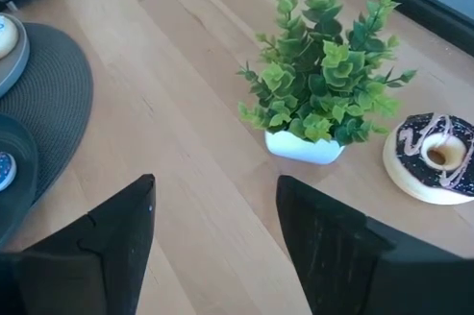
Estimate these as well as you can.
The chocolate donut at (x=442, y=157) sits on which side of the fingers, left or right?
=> right
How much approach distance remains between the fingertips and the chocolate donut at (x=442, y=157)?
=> 0.148 m
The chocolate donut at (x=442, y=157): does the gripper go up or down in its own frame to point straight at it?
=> down
